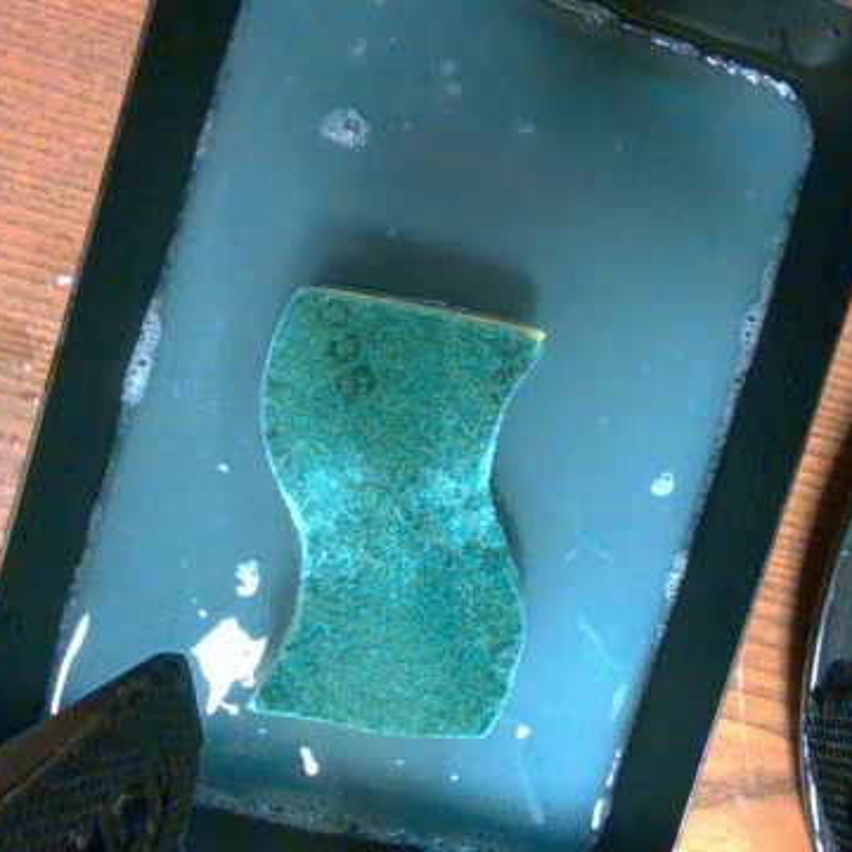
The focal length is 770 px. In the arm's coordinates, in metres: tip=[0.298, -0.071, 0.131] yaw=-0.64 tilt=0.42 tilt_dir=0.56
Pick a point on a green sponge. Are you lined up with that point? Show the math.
Green sponge: pixel (401, 507)
Going straight down, the gripper lands at: (434, 526)
Error right in the picture: about -0.009 m
Error up in the picture: about 0.005 m
Picture right, in the arm's axes = (cos(yaw), sin(yaw)) = (cos(-0.64), sin(-0.64)) = (0.802, -0.597)
Picture up, in the arm's axes = (-sin(yaw), cos(yaw)) = (0.597, 0.802)
Move = error right * picture right + error up * picture up = -0.009 * (0.802, -0.597) + 0.005 * (0.597, 0.802) = (-0.004, 0.009) m
Target = tip + move = (0.298, -0.071) + (-0.004, 0.009) = (0.294, -0.062) m
Length of the move = sqrt((-0.004)^2 + 0.009^2) = 0.010 m
Lined up (within 0.02 m)? 0.010 < 0.02, so yes
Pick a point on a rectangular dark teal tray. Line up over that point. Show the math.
Rectangular dark teal tray: pixel (820, 356)
Going straight down, the gripper lands at: (434, 526)
Error right in the picture: about 0.110 m
Error up in the picture: about 0.046 m
Picture right, in the arm's axes = (cos(yaw), sin(yaw)) = (cos(-0.64), sin(-0.64)) = (0.802, -0.597)
Picture up, in the arm's axes = (-sin(yaw), cos(yaw)) = (0.597, 0.802)
Move = error right * picture right + error up * picture up = 0.110 * (0.802, -0.597) + 0.046 * (0.597, 0.802) = (0.116, -0.029) m
Target = tip + move = (0.298, -0.071) + (0.116, -0.029) = (0.414, -0.100) m
Length of the move = sqrt(0.116^2 + (-0.029)^2) = 0.120 m
Lined up already (within 0.02 m)? 0.120 >= 0.02, so no
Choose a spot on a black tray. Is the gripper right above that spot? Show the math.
Black tray: pixel (767, 450)
Going straight down, the gripper lands at: (434, 526)
Error right in the picture: about 0.100 m
Error up in the picture: about 0.018 m
Picture right, in the arm's axes = (cos(yaw), sin(yaw)) = (cos(-0.64), sin(-0.64)) = (0.802, -0.597)
Picture up, in the arm's axes = (-sin(yaw), cos(yaw)) = (0.597, 0.802)
Move = error right * picture right + error up * picture up = 0.100 * (0.802, -0.597) + 0.018 * (0.597, 0.802) = (0.091, -0.045) m
Target = tip + move = (0.298, -0.071) + (0.091, -0.045) = (0.389, -0.116) m
Length of the move = sqrt(0.091^2 + (-0.045)^2) = 0.102 m
Lined up (within 0.02 m)? 0.102 >= 0.02, so no
